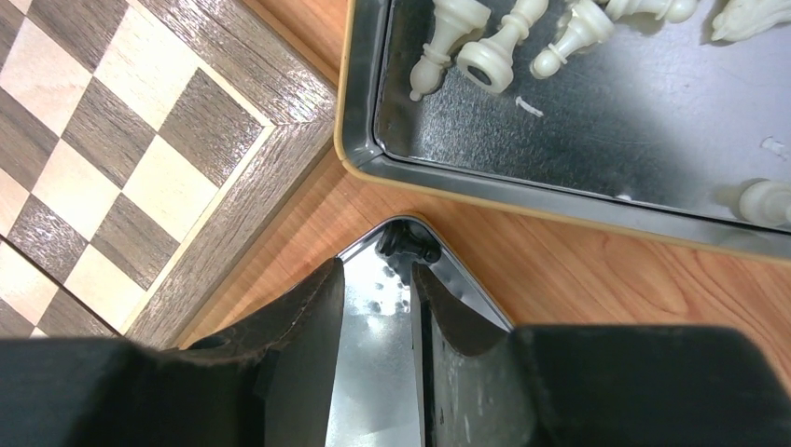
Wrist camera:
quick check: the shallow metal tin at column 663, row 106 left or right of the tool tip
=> right
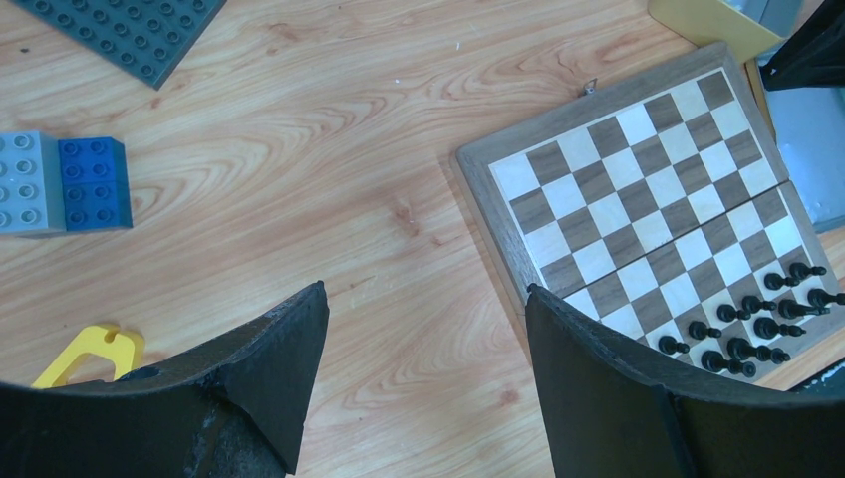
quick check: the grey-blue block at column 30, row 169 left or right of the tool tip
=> left
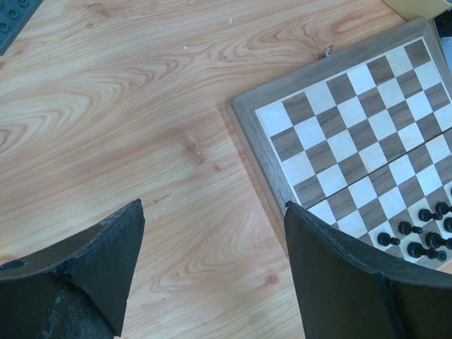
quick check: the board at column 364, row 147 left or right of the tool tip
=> right
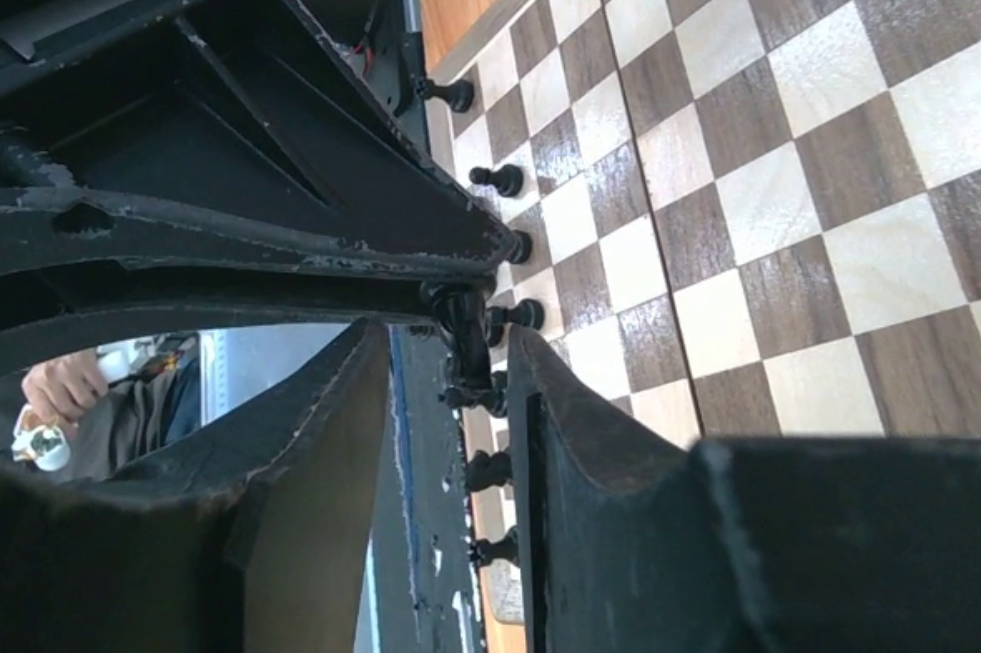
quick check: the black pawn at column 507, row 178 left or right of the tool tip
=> right
